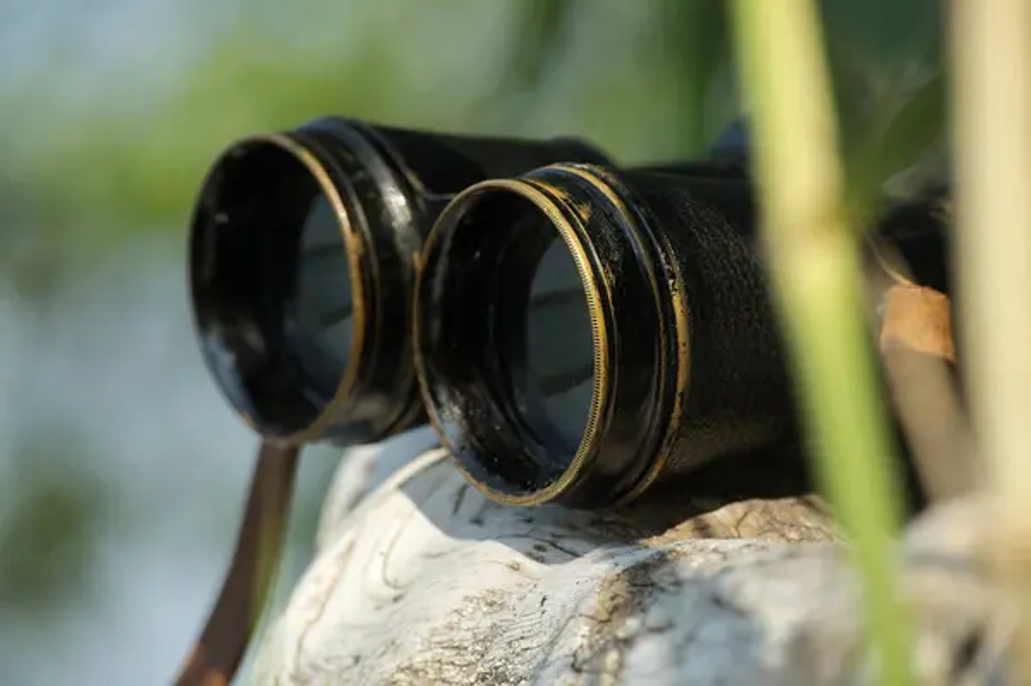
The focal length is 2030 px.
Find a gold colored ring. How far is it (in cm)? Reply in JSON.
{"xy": [598, 341], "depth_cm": 33.7}
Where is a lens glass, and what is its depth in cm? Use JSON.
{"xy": [552, 348], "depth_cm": 37.1}
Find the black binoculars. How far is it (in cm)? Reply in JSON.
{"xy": [500, 303], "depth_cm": 37.4}
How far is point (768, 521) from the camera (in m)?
0.370
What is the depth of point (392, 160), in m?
0.390
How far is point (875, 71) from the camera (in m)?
0.280
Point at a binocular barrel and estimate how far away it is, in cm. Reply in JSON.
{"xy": [605, 330], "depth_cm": 33.7}
